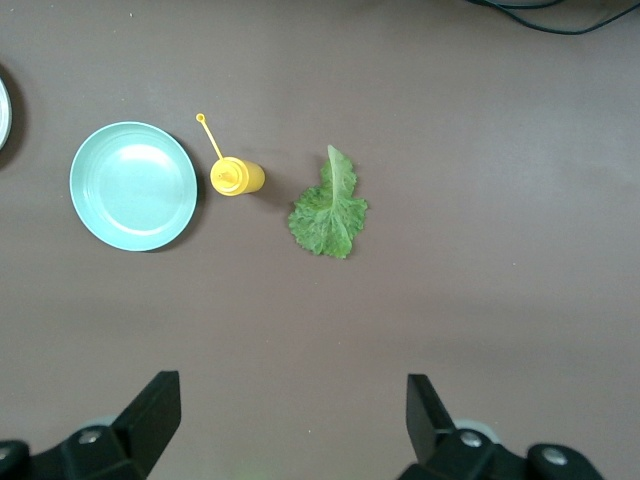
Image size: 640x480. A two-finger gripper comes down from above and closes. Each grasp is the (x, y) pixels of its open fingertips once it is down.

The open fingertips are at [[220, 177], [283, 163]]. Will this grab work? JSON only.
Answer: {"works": false, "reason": "finger_hits_object"}

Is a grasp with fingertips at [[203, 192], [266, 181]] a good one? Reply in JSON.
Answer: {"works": true}

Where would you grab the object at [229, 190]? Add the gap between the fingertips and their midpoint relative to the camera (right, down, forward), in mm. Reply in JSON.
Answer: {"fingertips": [[200, 163], [266, 182]], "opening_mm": 88, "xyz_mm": [-113, -88, 492]}

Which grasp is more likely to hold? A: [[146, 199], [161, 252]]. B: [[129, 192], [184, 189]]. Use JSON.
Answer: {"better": "A", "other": "too_narrow"}

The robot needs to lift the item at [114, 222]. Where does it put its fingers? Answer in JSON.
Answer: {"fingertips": [[136, 120], [139, 178]]}

